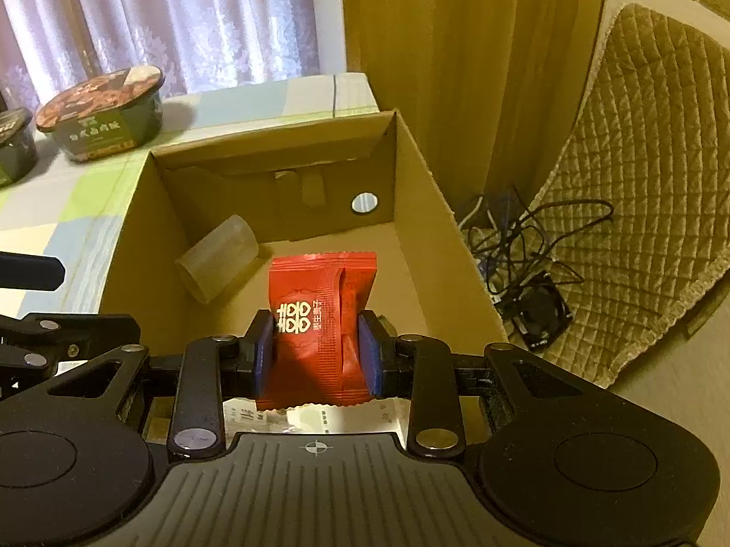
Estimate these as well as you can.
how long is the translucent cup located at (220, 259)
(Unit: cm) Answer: 8.0 centimeters
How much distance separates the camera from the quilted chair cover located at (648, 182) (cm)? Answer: 46.9 centimeters
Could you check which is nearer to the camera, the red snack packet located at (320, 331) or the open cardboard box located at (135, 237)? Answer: The red snack packet
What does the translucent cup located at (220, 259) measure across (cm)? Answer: 4.7 centimeters
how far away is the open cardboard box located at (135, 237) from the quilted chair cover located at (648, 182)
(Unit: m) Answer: 0.668 meters
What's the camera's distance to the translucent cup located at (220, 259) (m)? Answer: 0.358 meters
